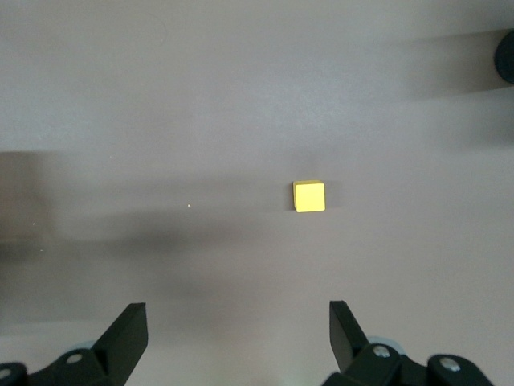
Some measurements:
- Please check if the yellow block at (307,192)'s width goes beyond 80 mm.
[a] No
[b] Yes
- [a]
